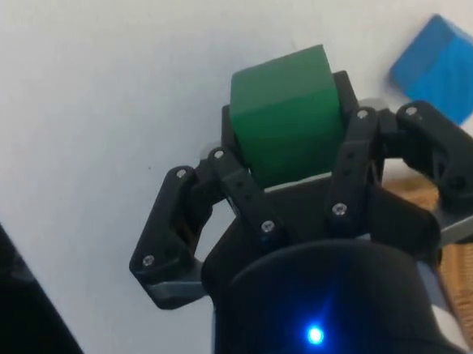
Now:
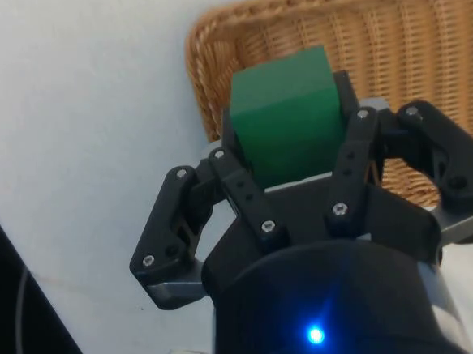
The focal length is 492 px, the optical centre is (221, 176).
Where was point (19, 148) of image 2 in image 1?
[108, 295]
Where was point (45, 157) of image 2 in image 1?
[131, 301]
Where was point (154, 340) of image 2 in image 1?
out of view
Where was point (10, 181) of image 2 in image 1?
[97, 321]
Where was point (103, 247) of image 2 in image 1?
out of view
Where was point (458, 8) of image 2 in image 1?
out of view
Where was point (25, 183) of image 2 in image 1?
[110, 322]
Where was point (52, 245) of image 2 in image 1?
out of view
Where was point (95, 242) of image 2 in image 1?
out of view
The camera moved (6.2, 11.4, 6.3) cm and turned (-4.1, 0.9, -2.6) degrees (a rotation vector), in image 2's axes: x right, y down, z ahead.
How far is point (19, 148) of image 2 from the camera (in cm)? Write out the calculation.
Match in image 1: (108, 295)
Lens distortion: small
Without the rotation = (108, 295) rotated by (4.1, -0.9, 2.6) degrees = (97, 253)
Shift in y = 253 - 148 = 105 px
Pixels from centre = 253 - 176 = 77 px
Depth = (focal length * move down - pixels from centre * move ahead) / shift = (492 * 11.4 - 77 * 6.3) / 105 = (5608.8 - 485.1) / 105 = 5123.7 / 105 = 48.8 cm
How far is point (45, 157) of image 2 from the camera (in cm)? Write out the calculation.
Match in image 1: (131, 301)
Lens distortion: small
Without the rotation = (131, 301) rotated by (4.1, -0.9, 2.6) degrees = (120, 260)
Shift in y = 260 - 157 = 103 px
Pixels from centre = 260 - 176 = 84 px
Depth = (focal length * move down - pixels from centre * move ahead) / shift = (492 * 11.4 - 84 * 6.3) / 103 = (5608.8 - 529.2) / 103 = 5079.6 / 103 = 49.3 cm
